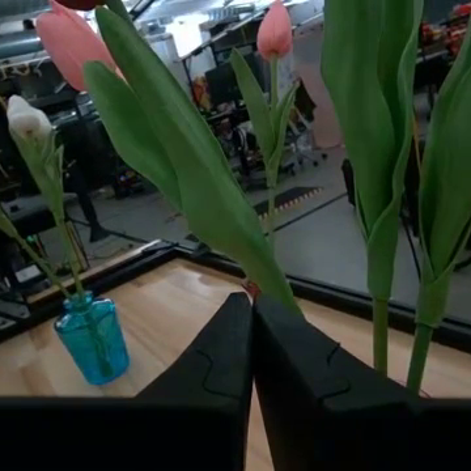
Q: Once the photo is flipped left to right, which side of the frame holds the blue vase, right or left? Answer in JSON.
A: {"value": "right"}
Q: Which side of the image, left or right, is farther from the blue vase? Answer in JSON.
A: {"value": "right"}
